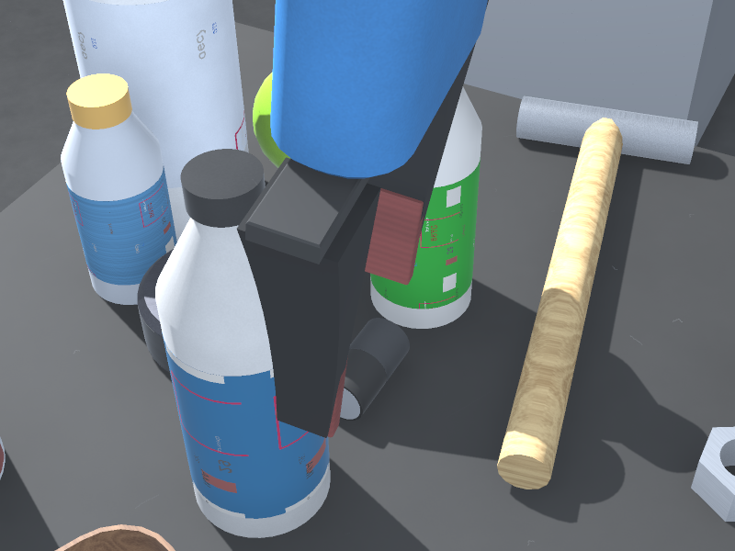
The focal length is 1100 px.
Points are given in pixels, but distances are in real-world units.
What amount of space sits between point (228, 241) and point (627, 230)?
1.055 ft

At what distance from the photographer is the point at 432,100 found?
0.265 meters

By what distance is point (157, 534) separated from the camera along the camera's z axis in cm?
41.6

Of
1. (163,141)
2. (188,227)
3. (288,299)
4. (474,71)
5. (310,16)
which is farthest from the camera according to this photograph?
(474,71)

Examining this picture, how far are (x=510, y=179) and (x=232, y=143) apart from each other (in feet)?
0.580

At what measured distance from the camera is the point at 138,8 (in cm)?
54.7

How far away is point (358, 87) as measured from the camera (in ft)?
0.779

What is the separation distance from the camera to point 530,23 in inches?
67.53

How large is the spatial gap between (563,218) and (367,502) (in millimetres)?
214

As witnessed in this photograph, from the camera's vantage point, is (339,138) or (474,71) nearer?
(339,138)

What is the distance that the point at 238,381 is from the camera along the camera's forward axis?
0.427m

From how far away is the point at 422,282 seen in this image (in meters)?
0.571

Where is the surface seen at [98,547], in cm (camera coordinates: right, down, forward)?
(-10.3, 10.4, 42.3)

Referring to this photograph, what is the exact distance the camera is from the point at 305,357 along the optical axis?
30.4 cm

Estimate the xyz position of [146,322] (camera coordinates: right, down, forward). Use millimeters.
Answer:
(-112, 24, 557)

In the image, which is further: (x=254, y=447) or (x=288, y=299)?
(x=254, y=447)

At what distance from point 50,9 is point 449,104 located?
2119 mm

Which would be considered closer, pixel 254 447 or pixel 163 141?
pixel 254 447

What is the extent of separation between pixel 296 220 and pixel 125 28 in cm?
34.3

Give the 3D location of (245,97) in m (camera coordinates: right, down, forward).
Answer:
(-0.084, -0.123, 0.761)

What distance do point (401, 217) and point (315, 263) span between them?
0.393ft

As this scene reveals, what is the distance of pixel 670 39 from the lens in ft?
5.314

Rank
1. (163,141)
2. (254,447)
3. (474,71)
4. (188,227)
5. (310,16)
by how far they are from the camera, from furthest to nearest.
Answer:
(474,71) > (163,141) > (254,447) > (188,227) > (310,16)
